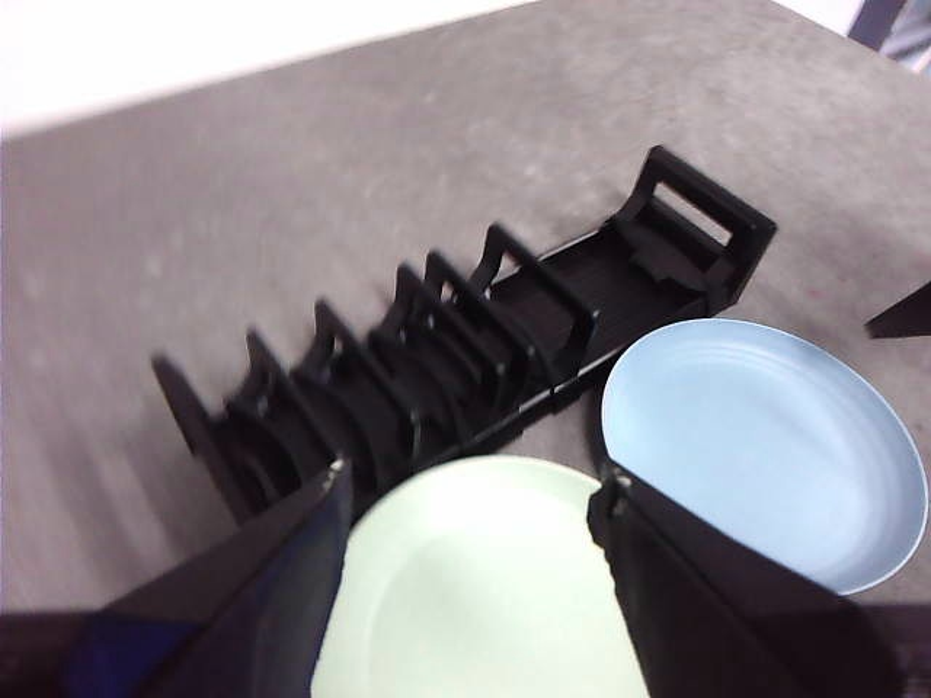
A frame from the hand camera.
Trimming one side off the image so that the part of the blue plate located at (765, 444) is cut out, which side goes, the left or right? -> right
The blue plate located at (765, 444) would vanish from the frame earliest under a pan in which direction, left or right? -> left
